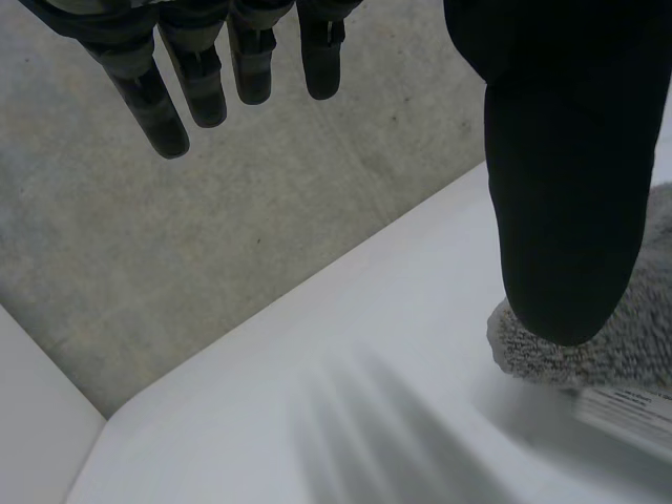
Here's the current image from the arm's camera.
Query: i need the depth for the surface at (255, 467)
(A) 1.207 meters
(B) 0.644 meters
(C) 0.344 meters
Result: (C)
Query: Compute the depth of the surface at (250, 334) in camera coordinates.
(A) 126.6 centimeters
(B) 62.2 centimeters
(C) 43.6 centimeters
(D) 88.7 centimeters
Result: (B)
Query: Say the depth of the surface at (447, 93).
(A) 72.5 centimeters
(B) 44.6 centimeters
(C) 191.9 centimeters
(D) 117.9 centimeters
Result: (A)
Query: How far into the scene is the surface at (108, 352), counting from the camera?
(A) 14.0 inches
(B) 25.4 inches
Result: (B)
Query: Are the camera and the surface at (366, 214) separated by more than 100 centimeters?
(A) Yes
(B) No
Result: (B)
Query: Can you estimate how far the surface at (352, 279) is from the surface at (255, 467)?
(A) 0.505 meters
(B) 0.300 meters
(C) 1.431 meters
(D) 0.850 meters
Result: (B)
